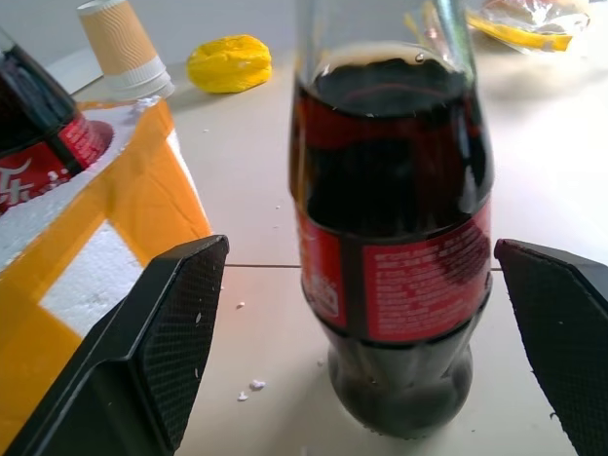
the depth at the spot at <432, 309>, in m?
0.086
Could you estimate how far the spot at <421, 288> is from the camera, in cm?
8.2
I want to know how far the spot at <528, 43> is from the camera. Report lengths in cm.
32.9
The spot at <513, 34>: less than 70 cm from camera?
Yes
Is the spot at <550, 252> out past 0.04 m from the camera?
Yes
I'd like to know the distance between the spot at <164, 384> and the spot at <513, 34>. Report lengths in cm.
39.6
